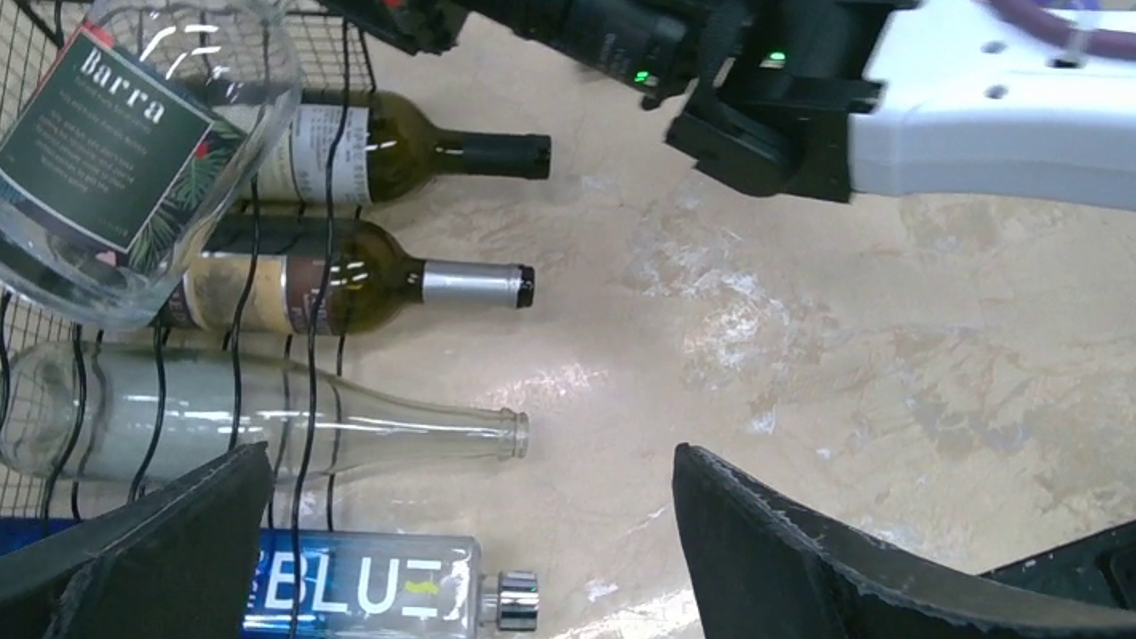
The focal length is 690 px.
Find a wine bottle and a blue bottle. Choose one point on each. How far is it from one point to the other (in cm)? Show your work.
Wine bottle: at (395, 150), depth ≈ 43.0 cm
Blue bottle: at (395, 590), depth ≈ 37.1 cm
Gap in the image plane ≈ 25.4 cm
Depth gap = 43.0 - 37.1 = 5.9 cm
Straight-line distance = sqrt(gap in the image plane^2 + depth gap^2) = sqrt(25.4^2 + 5.9^2) = 26.1 cm
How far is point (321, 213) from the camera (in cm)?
44.4
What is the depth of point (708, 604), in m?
0.122
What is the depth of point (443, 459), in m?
0.463
